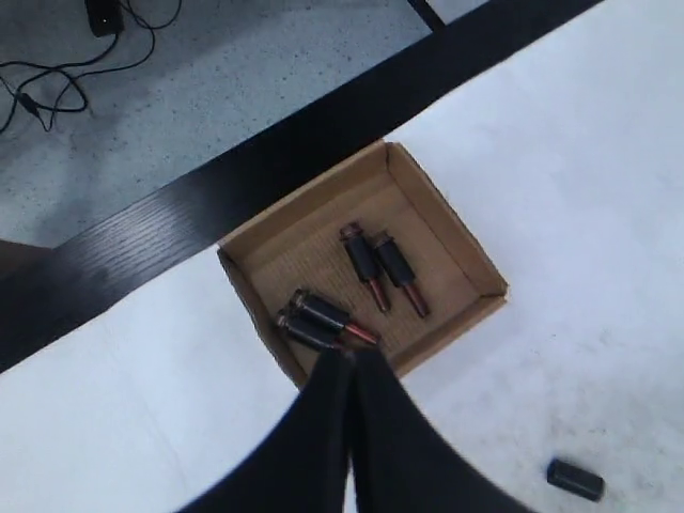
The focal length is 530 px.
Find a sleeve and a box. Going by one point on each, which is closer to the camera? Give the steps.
Sleeve: pixel (575, 479), depth ≈ 36.6 cm
Box: pixel (449, 238), depth ≈ 40.8 cm
Compare the depths: 36.6 < 40.8
Closer to the camera: sleeve
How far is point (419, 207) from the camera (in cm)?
42.1
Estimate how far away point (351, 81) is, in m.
0.464
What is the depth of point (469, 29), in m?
0.474
